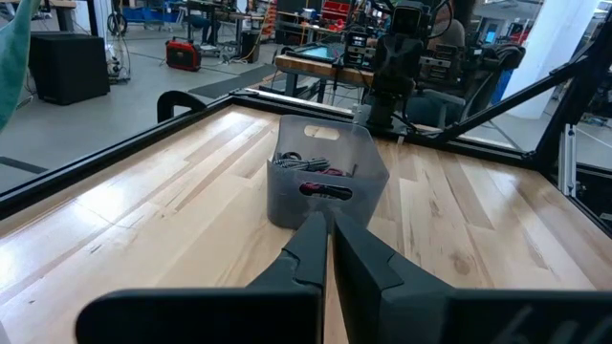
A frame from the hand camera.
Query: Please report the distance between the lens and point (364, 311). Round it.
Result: Approximately 7 cm.
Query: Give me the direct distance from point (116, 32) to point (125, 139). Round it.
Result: Approximately 458 cm.
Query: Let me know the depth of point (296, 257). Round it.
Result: Approximately 7 cm.
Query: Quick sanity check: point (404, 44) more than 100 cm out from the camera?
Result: No.
